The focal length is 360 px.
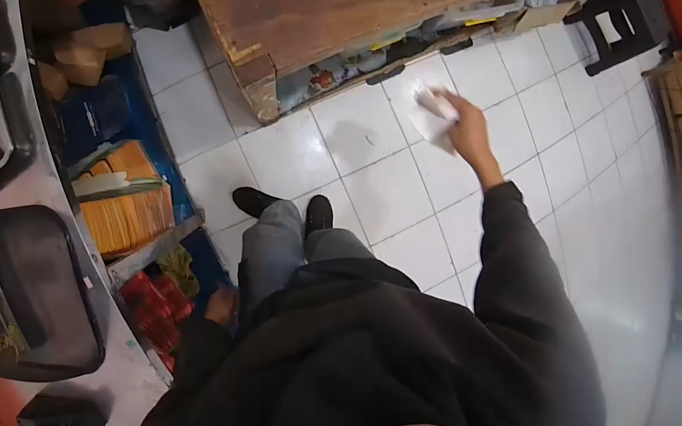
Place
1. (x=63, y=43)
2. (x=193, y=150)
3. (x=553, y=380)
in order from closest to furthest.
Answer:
(x=553, y=380)
(x=63, y=43)
(x=193, y=150)

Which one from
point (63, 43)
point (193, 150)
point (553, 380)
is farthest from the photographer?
point (193, 150)

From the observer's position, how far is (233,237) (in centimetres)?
135.1

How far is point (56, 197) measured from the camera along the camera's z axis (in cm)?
48.6

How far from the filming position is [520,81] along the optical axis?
4.953ft

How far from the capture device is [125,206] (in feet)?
3.306

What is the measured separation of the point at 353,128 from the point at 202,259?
2.512 feet

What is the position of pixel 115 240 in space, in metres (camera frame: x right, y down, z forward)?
(-0.715, 0.113, 0.994)

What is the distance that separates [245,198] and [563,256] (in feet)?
5.511

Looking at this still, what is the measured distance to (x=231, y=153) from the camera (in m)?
1.334

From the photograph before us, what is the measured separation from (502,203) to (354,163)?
0.978m

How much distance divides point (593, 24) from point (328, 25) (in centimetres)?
184.4

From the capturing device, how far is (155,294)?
1102 millimetres

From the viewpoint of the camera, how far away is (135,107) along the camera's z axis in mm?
1092

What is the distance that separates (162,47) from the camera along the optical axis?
48.57 inches

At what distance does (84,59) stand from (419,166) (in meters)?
1.329

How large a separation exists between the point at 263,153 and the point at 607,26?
2049mm

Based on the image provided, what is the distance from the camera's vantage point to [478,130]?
528 millimetres

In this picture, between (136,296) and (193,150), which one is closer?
(136,296)

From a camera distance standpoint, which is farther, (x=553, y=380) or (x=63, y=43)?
(x=63, y=43)

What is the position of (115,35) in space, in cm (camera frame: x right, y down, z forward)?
(-78.9, -59.9, 96.1)

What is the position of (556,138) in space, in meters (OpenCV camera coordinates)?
(1.142, -0.337, 1.615)
